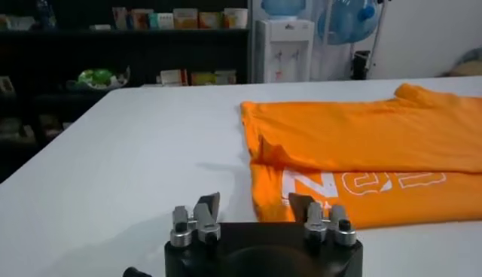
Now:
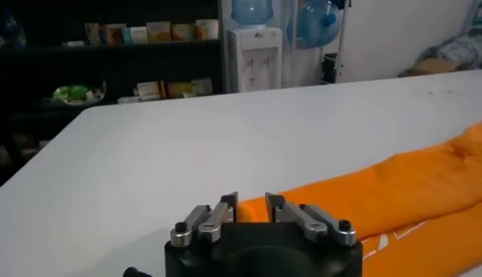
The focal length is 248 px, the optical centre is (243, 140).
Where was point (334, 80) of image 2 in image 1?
[365, 79]
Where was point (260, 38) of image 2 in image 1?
[290, 29]
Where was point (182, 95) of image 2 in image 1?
[206, 85]
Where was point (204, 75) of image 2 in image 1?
[228, 67]
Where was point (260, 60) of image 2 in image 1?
[289, 53]
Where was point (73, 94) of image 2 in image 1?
[97, 78]
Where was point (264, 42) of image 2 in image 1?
[295, 34]
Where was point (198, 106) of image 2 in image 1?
[230, 95]
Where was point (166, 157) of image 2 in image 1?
[199, 148]
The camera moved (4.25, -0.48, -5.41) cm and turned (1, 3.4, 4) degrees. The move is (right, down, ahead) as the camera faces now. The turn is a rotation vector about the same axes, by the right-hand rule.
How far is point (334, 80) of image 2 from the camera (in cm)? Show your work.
Match in image 1: (365, 79)
Lens distortion: small
With the camera's turn undone = (365, 79) rotated by (-1, -3.4, -4) degrees = (343, 78)
Disparity in x = 343 - 334 = 9 px, too small to triangulate
Estimated depth: about 186.0 cm
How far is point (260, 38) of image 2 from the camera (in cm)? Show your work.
Match in image 1: (290, 29)
Lens distortion: small
With the camera's turn undone = (290, 29) rotated by (-1, -3.4, -4) degrees = (267, 33)
Disparity in x = 267 - 260 = 7 px, too small to triangulate
Estimated depth: about 147.5 cm
